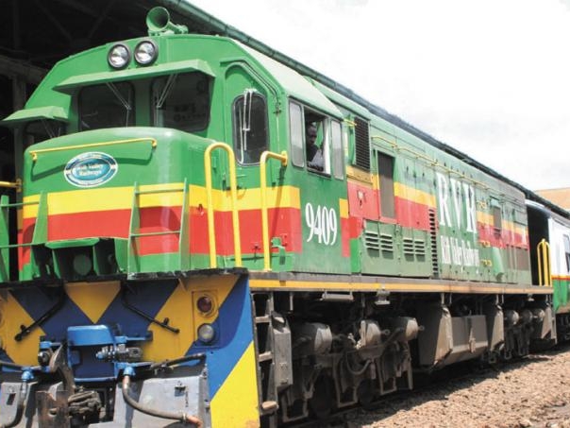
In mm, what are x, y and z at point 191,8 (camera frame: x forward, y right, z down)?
(9977, -1169, -2562)

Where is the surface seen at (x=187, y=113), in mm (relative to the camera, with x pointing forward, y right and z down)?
(6959, -848, -869)

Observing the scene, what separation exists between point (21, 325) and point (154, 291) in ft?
4.07

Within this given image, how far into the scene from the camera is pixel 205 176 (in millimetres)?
6423

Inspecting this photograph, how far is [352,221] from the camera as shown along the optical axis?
27.2 ft

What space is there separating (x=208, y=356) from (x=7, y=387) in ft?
5.38

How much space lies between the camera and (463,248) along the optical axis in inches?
491

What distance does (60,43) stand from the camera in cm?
1442

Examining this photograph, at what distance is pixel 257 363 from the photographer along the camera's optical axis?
5.89 m

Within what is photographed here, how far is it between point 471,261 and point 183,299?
7.79m

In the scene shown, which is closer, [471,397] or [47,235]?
[47,235]

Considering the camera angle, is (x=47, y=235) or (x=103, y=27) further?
(x=103, y=27)

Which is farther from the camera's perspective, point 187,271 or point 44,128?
point 44,128

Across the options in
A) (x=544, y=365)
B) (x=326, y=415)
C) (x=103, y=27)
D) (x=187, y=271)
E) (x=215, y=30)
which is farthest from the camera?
(x=544, y=365)

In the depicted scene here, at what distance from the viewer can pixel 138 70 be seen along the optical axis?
6822 millimetres

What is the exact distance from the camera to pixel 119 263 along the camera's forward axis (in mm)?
6107

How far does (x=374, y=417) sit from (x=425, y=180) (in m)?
3.65

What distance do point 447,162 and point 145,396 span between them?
8126 millimetres

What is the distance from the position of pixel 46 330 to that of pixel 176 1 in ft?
16.1

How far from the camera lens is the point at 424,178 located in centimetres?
1121

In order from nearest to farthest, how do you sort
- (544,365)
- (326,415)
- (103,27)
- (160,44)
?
(160,44), (326,415), (103,27), (544,365)

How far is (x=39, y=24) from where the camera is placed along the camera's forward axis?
1361 centimetres

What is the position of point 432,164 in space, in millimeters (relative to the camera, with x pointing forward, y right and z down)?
(11743, 2170, -721)
